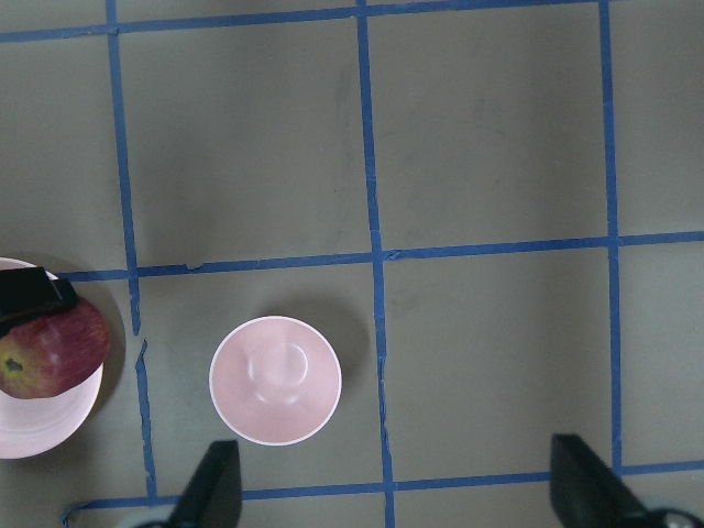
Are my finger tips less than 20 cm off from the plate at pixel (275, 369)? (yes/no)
no
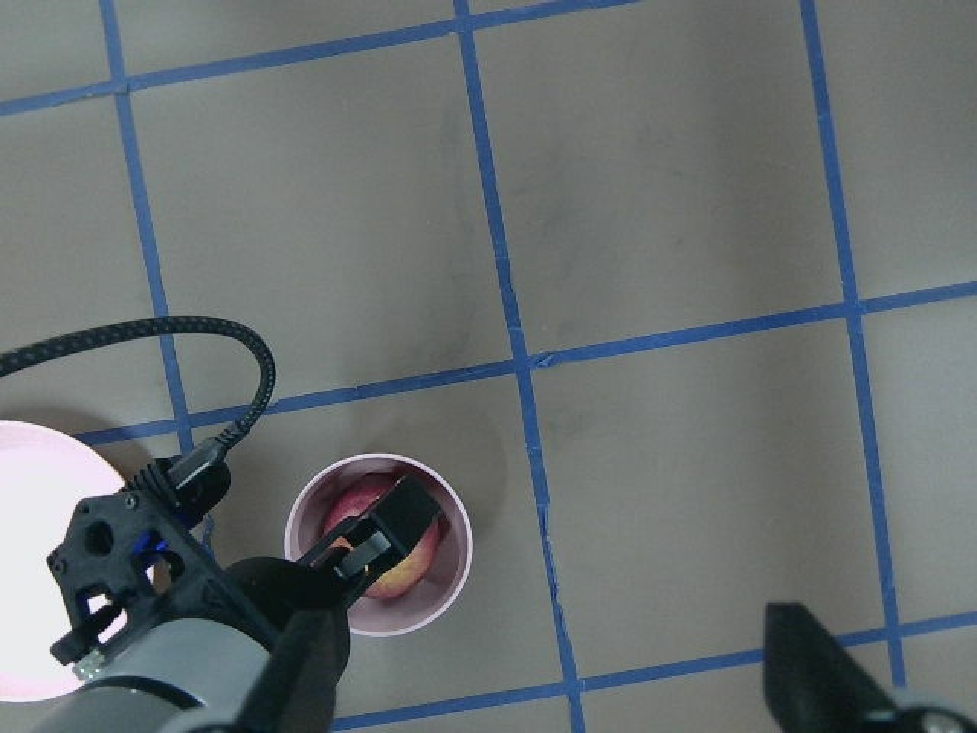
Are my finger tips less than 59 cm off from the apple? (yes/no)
yes
